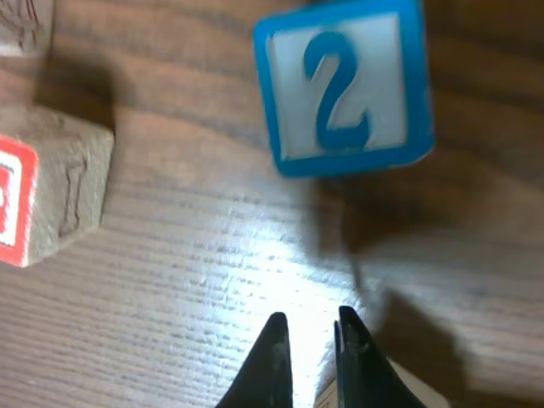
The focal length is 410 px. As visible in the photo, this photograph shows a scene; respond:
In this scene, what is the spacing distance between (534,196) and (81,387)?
0.513 feet

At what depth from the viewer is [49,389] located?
0.502 feet

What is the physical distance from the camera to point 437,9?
91 mm

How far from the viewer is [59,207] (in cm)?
10.5

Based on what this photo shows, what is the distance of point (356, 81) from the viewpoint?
7.0 centimetres

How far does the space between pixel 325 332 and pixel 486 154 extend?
0.067 meters

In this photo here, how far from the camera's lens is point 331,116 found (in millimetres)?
73

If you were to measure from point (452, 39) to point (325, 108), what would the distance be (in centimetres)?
4.3

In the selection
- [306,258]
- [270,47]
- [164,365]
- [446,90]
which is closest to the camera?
[270,47]

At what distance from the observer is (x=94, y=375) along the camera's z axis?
0.480 ft

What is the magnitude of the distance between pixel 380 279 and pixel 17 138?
9.5 centimetres

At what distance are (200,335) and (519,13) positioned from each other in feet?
0.404

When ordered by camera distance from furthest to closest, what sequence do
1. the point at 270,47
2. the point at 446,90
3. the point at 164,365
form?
the point at 164,365
the point at 446,90
the point at 270,47

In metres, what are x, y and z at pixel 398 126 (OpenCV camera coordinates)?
(0.022, -0.014, 0.071)

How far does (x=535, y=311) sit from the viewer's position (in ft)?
0.341

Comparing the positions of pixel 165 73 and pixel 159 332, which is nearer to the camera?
pixel 165 73

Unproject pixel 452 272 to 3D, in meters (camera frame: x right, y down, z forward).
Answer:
(0.048, 0.018, 0.106)

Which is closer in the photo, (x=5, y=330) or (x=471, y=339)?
(x=471, y=339)

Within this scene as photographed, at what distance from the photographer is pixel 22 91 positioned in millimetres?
123

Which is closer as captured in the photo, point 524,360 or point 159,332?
point 524,360

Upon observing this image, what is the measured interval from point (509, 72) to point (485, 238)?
0.041 metres

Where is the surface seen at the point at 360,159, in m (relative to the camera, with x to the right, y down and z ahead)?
(0.016, -0.008, 0.074)

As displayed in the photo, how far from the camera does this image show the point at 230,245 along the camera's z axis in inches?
4.73
